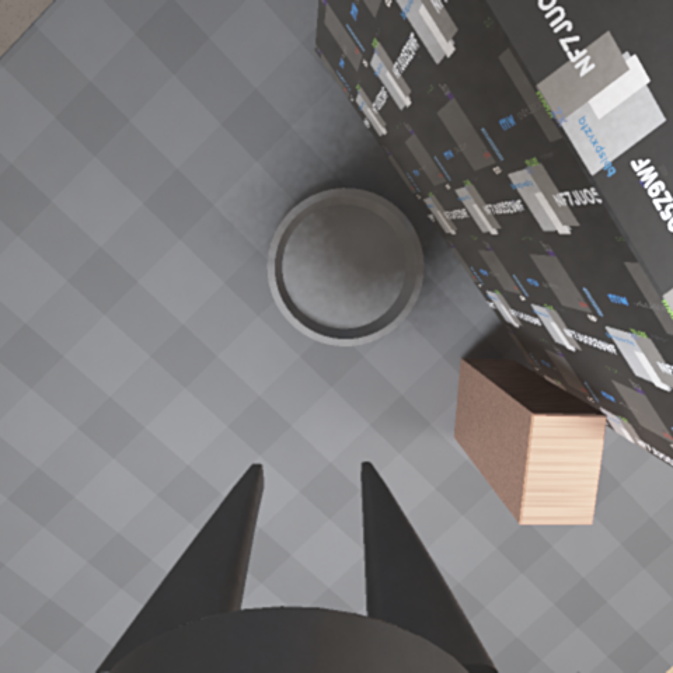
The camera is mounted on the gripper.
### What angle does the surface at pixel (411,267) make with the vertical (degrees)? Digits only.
19

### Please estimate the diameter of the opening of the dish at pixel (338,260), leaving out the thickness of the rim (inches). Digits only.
3.0

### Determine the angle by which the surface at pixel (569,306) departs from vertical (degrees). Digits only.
0

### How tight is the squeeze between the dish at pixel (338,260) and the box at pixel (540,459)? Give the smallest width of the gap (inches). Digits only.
1.8

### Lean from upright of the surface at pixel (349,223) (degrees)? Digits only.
90

